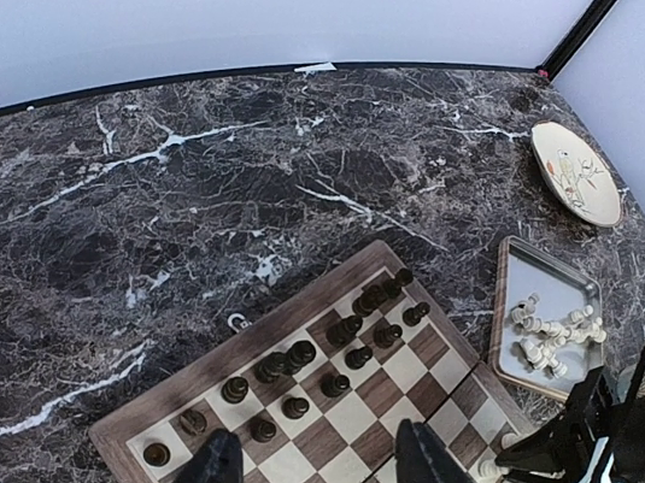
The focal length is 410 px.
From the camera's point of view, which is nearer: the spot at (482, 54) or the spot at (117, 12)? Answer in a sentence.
The spot at (482, 54) and the spot at (117, 12) differ in depth, and the closer of them is the spot at (117, 12).

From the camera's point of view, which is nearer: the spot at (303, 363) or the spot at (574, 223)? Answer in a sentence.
The spot at (303, 363) and the spot at (574, 223) differ in depth, and the closer of them is the spot at (303, 363).

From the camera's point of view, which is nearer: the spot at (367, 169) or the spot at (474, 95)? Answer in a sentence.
The spot at (367, 169) and the spot at (474, 95) differ in depth, and the closer of them is the spot at (367, 169).

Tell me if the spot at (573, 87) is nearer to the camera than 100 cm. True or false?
True.

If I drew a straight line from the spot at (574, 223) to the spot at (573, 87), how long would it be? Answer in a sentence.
The vector from the spot at (574, 223) to the spot at (573, 87) has a length of 43.5 cm.

